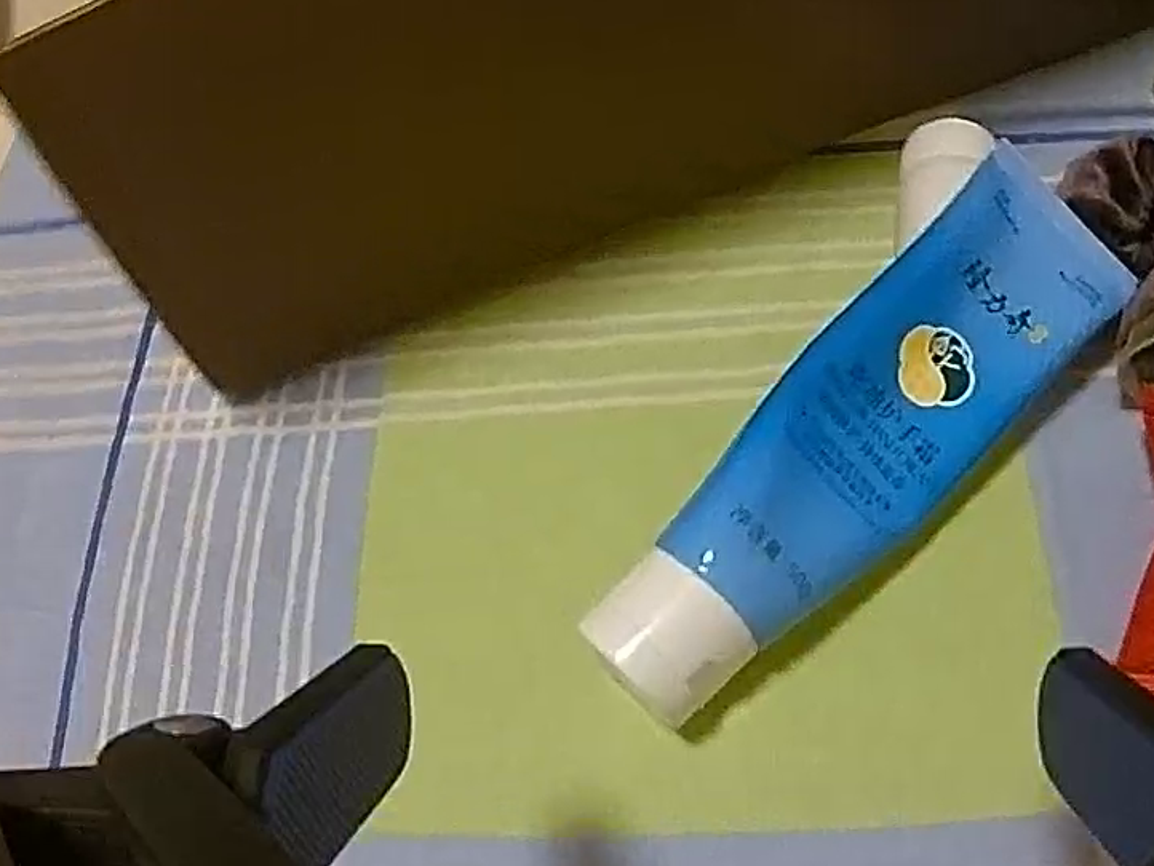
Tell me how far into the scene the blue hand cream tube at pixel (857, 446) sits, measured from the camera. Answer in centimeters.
24 centimeters
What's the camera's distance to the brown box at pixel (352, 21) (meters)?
0.21 meters
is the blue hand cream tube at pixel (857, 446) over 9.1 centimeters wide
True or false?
False
